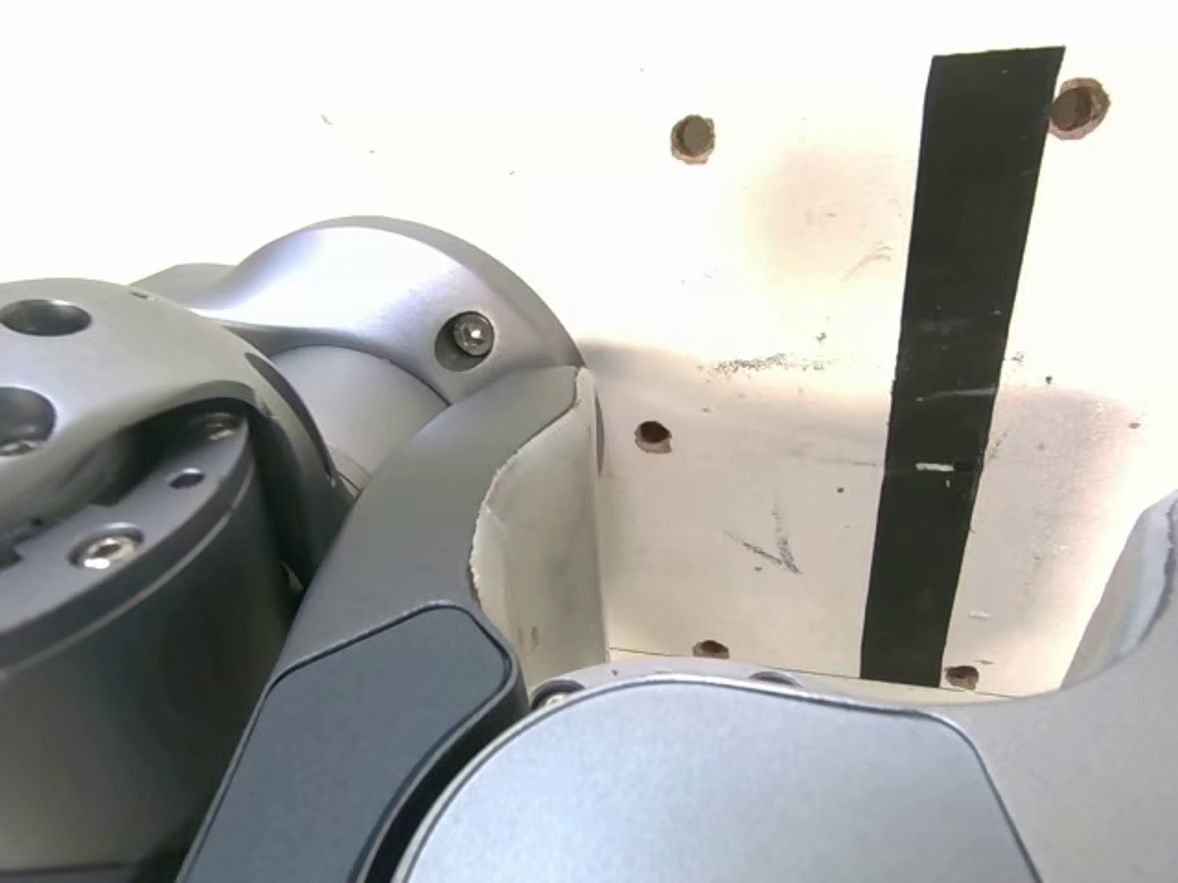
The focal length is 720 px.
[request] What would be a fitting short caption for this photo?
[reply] Robot gripper over a worn work surface
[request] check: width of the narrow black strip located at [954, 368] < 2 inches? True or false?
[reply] True.
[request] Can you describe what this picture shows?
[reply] A close-up from a robot's wrist shows grey metal gripper parts in front of a pale, scuffed surface with drilled holes and a dark stripe.
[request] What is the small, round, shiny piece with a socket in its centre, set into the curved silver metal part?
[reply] A screw or bolt head
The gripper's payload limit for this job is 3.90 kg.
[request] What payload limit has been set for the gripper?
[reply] 3.90 kg
